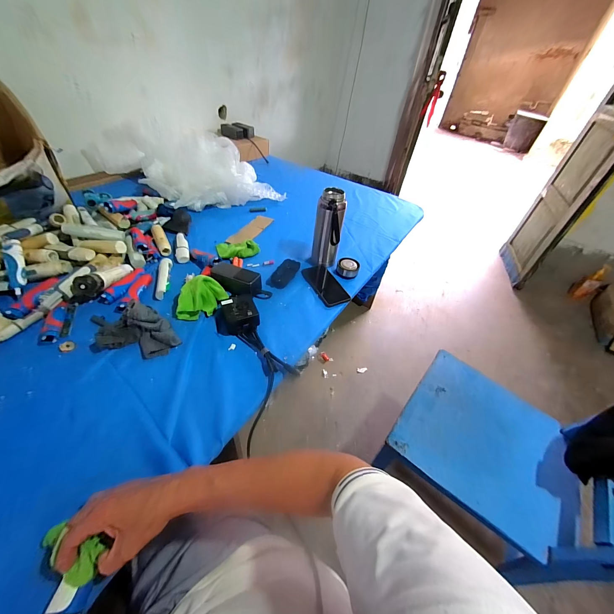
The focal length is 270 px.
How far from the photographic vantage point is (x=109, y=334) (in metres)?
0.55

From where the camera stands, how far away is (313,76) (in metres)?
1.78

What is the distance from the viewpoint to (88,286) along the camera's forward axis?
590mm

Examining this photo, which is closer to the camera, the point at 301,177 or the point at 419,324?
the point at 301,177

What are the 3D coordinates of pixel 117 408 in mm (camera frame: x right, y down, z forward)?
(-336, 181, 477)

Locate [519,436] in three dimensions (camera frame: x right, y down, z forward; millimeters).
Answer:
(553, 338, 700)

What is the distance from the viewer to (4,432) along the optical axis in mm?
432

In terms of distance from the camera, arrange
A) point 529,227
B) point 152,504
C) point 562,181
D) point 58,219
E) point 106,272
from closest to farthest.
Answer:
1. point 152,504
2. point 106,272
3. point 58,219
4. point 562,181
5. point 529,227

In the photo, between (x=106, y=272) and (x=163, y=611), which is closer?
(x=163, y=611)

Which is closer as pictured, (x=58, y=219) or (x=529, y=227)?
(x=58, y=219)

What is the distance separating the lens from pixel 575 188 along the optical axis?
1.46m

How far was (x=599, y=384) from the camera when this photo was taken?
4.296 ft

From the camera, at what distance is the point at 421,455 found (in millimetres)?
659

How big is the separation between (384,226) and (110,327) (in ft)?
3.02

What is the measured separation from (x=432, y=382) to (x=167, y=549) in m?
0.72

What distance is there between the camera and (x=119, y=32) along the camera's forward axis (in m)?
0.95

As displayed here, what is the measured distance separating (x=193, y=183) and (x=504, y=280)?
1932 millimetres

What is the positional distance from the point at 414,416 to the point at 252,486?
1.727 ft

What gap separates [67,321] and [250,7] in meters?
1.64

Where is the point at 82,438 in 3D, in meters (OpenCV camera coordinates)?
(-0.370, 0.217, 0.442)

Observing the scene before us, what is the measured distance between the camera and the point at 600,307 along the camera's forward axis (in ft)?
4.95

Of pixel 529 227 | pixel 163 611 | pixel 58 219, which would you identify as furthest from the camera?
pixel 529 227

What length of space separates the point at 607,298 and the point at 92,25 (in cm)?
267.1
